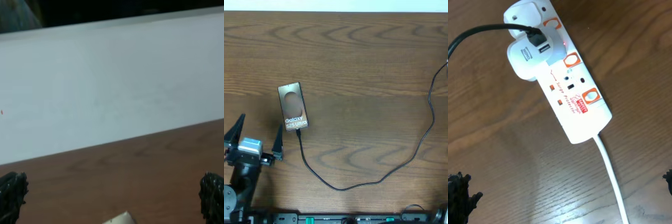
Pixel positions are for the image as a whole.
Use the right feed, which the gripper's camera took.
Q: Tell me how much farther the gripper must advance to line up with the white adapter located at (527,53).
Options: 6.6 inches | 3.7 inches | 2.1 inches
A: 6.6 inches
Q: The gripper should point straight at the white adapter located at (527,53). How far must it move in each in-plane direction?
Options: right by 1.6 inches, down by 1.4 inches | right by 1.6 inches, up by 1.4 inches | left by 1.6 inches, down by 1.4 inches | left by 1.6 inches, up by 1.4 inches
A: left by 1.6 inches, up by 1.4 inches
